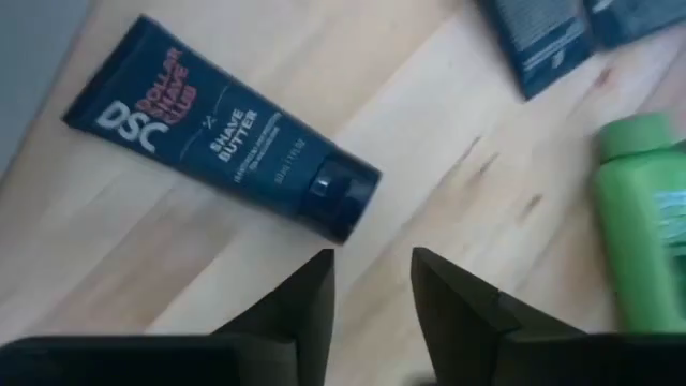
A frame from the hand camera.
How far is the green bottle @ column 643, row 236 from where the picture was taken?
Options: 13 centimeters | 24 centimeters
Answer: 13 centimeters
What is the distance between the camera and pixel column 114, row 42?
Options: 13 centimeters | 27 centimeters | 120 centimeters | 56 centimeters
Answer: 13 centimeters
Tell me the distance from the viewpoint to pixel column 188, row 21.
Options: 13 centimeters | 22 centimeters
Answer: 13 centimeters
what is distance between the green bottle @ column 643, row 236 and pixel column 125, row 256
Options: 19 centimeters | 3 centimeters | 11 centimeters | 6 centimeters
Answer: 19 centimeters
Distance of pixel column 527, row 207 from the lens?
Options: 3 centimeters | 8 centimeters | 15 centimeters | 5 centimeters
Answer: 15 centimeters
